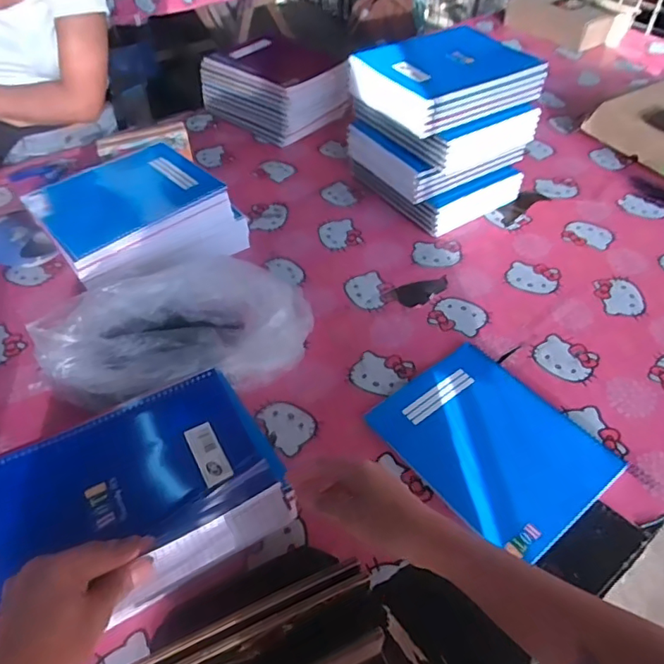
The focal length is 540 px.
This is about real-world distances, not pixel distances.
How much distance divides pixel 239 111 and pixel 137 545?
39.65 inches

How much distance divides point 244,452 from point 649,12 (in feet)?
6.06

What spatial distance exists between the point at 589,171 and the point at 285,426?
84.2cm

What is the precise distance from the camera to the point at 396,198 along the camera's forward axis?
98.0 centimetres

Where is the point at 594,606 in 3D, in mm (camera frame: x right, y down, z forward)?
(189, 198, 391)

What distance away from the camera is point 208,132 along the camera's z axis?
4.066ft

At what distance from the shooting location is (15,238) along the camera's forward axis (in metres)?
0.89

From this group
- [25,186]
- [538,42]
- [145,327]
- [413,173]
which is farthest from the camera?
[538,42]

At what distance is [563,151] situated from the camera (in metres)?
1.17

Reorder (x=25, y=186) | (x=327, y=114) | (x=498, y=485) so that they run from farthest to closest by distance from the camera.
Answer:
1. (x=327, y=114)
2. (x=25, y=186)
3. (x=498, y=485)

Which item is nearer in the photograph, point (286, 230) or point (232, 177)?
point (286, 230)

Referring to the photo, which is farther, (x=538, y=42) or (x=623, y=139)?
(x=538, y=42)

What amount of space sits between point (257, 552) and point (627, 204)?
36.11 inches

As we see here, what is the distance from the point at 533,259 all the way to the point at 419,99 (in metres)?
0.33

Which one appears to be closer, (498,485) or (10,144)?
(498,485)

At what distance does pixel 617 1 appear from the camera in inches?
67.13

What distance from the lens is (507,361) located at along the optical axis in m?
0.78

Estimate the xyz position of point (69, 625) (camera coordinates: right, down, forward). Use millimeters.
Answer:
(-178, 200, 368)

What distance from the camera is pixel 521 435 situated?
26.17 inches

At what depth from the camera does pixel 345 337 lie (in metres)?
0.80

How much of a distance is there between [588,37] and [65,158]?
1489 mm

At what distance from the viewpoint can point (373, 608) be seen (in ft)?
1.81

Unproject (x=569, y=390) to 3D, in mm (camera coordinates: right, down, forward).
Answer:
(322, 79, 735)
